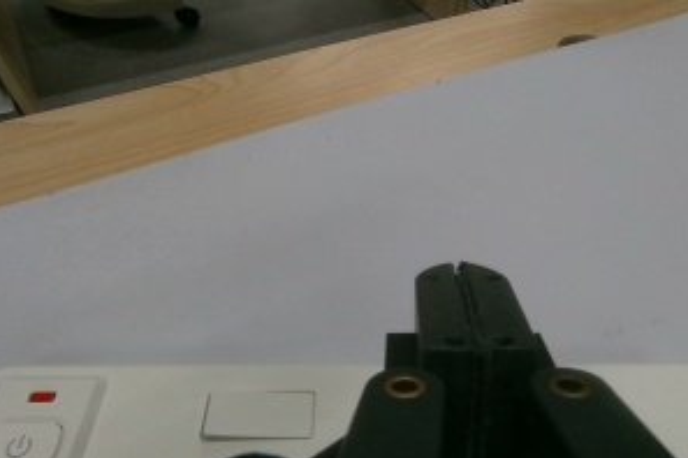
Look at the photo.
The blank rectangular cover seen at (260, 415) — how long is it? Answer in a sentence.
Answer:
The real-world length of the blank rectangular cover seen at (260, 415) comes to approximately 0.029 m.
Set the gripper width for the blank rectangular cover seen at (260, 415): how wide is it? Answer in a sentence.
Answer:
For the blank rectangular cover seen at (260, 415), the width is 0.013 m.
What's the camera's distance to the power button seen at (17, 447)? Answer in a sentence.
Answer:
Along the camera's viewing axis, the power button seen at (17, 447) is 0.127 m out.
